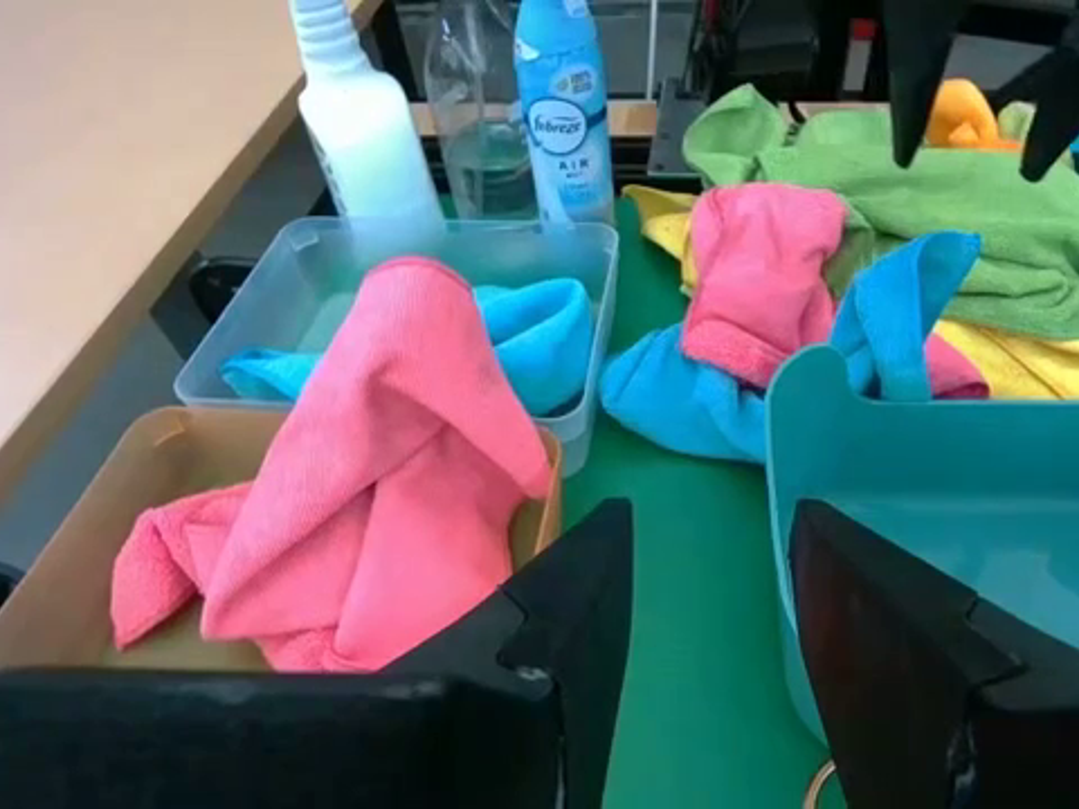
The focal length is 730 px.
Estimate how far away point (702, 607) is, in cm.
39.7
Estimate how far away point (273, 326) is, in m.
0.51
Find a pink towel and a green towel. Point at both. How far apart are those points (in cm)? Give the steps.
Pink towel: pixel (767, 225), depth: about 44.8 cm
Green towel: pixel (1048, 288), depth: about 44.9 cm
Gap in the image plane: about 18.0 cm
Depth gap = 44.9 - 44.8 = 0.1 cm
Total distance = sqrt(gap in the image plane^2 + depth gap^2) = sqrt(18.0^2 + 0.1^2) = 18.0 cm
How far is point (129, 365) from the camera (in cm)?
58.4
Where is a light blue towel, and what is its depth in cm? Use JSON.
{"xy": [673, 396], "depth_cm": 45.8}
